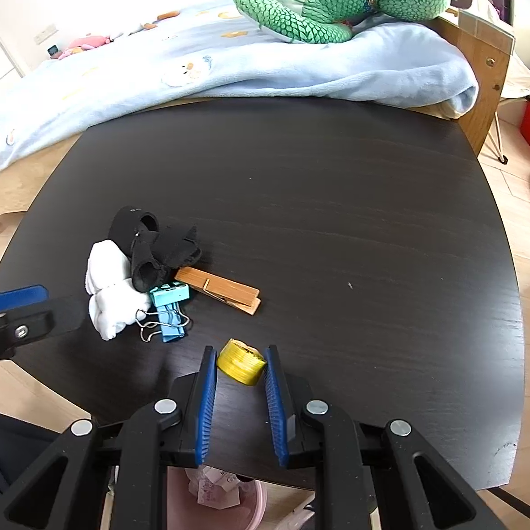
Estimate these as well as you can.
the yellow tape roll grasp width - 18 millimeters
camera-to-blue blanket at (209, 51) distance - 325 millimeters
